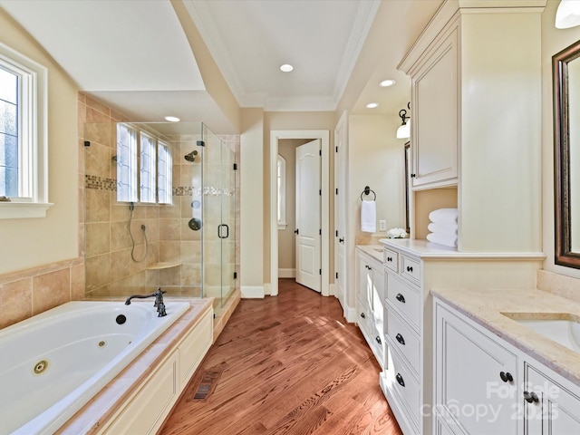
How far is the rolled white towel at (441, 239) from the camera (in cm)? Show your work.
Edges: (426, 237), (456, 242)
Physical size ≈ 17.0 cm
Size in pixels = √((456 − 426)² + (242 − 237)²) = 30 px
Focal length ≈ 250 px
Depth = focal length × physical size / size in pixels = 250 × 17.0 / 30 = 141.7 cm
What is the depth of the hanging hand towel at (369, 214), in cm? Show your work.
Edges: (368, 200), (368, 232)
Physical size ≈ 33.7 cm
Size in pixels = 232 − 200 = 32 px
Depth = focal length × physical size / size in pixels = 250 × 33.7 / 32 = 263.3 cm
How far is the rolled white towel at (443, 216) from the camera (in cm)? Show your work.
Edges: (429, 214), (458, 216)
Physical size ≈ 16.3 cm
Size in pixels = √((458 − 429)² + (216 − 214)²) = 29 px
Depth = focal length × physical size / size in pixels = 250 × 16.3 / 29 = 140.5 cm
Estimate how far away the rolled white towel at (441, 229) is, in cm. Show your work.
Edges: (427, 226), (457, 230)
Physical size ≈ 16.8 cm
Size in pixels = √((457 − 427)² + (230 − 226)²) = 30 px
Depth = focal length × physical size / size in pixels = 250 × 16.8 / 30 = 140.0 cm
